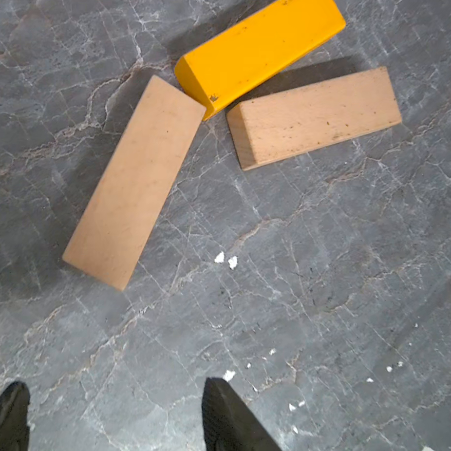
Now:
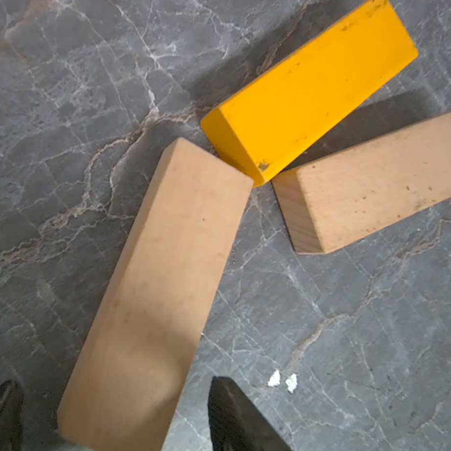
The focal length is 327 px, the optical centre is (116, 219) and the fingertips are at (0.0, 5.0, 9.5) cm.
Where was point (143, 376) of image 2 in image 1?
[117, 230]
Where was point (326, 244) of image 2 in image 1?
[258, 157]
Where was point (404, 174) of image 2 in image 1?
[326, 113]
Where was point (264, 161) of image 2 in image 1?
[214, 94]
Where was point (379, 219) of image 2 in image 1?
[302, 143]
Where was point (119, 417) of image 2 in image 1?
[101, 251]
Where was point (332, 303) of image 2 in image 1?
[269, 209]
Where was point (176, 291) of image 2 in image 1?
[144, 177]
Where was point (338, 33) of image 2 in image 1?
[280, 6]
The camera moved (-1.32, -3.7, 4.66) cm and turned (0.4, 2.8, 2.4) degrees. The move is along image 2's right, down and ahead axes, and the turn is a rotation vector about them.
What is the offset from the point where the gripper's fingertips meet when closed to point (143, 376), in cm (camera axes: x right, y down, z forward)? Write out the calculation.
In image 1: (117, 230)
Lens distortion: small
With the camera's turn undone = (117, 230) rotated by (-0.4, -2.8, -2.4) degrees = (102, 233)
Disparity in y = 233 - 376 = -143 px
Pixels from centre = 233 - 219 = 14 px
Depth = (focal length * move down - pixels from centre * move ahead) / disparity = (327 * (-3.7) - 14 * 4.66) / (-143) = (-1209.9 - 65.24) / (-143) = -1275.14 / (-143) = 8.9 cm
Right of the camera: about 0.7 cm
Down from the camera: about 4.0 cm
From the fingertips = (right, down, depth) - fingertips = (0.7, 4.0, 8.9) - (0.0, 5.0, 9.5) = (0.7, -1.0, -0.6) cm
Between the fingers? maybe
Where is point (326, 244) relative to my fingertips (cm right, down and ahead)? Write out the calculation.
In image 1: (258, 157)
Lens distortion: small, but non-square pixels can throw off triangulation
Depth: about 11.2 cm
Right of the camera = (x - centre x) * depth / focal length = (326 - 116) * 11.2 / 327 = 7.2 cm
Down from the camera = (y - centre y) * depth / focal length = (244 - 219) * 11.2 / 327 = 0.9 cm
From the fingertips = (right, down, depth) - fingertips = (7.2, 0.9, 11.2) - (0.0, 5.0, 9.5) = (7.2, -4.1, 1.7) cm
Between the fingers? no
